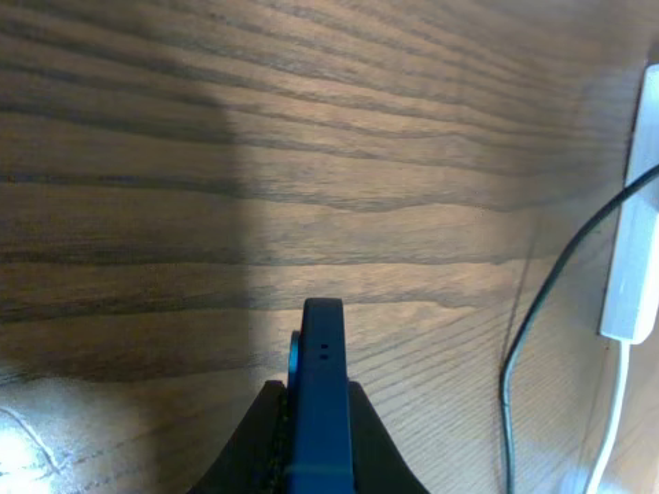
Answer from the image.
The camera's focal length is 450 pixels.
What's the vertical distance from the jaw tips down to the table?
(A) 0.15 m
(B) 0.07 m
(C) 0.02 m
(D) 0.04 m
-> (D) 0.04 m
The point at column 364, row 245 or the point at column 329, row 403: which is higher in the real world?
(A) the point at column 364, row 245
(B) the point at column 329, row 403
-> (B) the point at column 329, row 403
